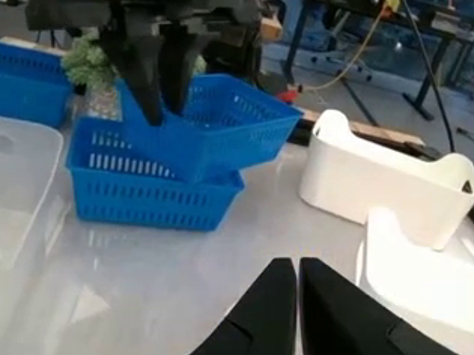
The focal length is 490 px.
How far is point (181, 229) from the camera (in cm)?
45.2
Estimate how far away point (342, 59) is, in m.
4.13
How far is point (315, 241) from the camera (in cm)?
49.9
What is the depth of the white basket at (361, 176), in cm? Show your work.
Physical size ≈ 18.5 cm
Opposite edges: (309, 153), (469, 210)
Size in pixels = √((469 - 309)² + (210 - 153)²) = 170 px
Distance from the camera = focal length · physical size / size in pixels = 490 · 18.5 / 170 = 53.3 cm
